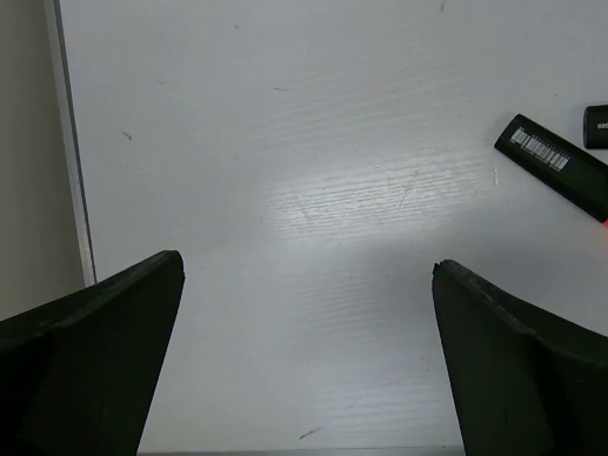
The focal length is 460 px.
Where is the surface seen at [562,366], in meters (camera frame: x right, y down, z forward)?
(0.038, 0.020, 0.066)

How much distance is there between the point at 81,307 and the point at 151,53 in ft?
0.98

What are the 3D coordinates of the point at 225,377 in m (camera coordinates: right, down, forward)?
(-0.056, 0.107, 0.337)

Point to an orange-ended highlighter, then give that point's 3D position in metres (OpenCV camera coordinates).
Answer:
(592,181), at (0.156, -0.025, 0.241)

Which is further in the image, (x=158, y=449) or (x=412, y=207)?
(x=158, y=449)

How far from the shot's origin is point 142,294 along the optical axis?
0.401 feet

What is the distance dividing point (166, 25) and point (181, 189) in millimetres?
124

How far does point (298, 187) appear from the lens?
313 millimetres

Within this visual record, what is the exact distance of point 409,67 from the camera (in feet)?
0.94

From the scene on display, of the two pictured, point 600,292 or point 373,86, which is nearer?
point 600,292

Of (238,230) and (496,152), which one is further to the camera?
(238,230)

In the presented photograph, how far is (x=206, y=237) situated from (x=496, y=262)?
0.648ft

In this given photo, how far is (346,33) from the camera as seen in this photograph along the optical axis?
298 millimetres

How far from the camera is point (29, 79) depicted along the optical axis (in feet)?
1.31

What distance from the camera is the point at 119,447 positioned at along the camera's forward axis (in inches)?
4.38

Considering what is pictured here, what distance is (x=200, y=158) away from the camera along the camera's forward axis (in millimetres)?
337

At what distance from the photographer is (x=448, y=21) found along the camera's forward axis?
0.905 feet

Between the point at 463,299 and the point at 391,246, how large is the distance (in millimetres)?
181
